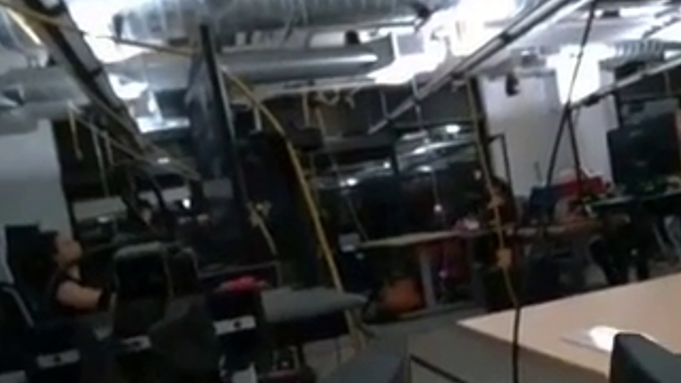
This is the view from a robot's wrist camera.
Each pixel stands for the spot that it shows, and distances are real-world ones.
* **the spot at (175, 1) ↔ the spot at (309, 94) distance:** 166 centimetres.
* **the spot at (418, 277) ↔ the spot at (135, 262) distance:** 511 centimetres.
* **the spot at (565, 264) ↔ the spot at (462, 254) distance:** 96 centimetres.
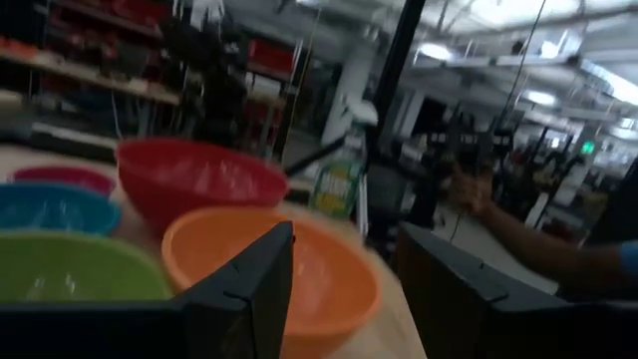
* **the spot at (316, 292) ↔ the spot at (104, 78) distance:** 313 centimetres.
* **the spot at (536, 123) ↔ the spot at (49, 92) distance:** 565 centimetres.
* **the spot at (306, 102) ↔ the spot at (519, 163) distance:** 307 centimetres.
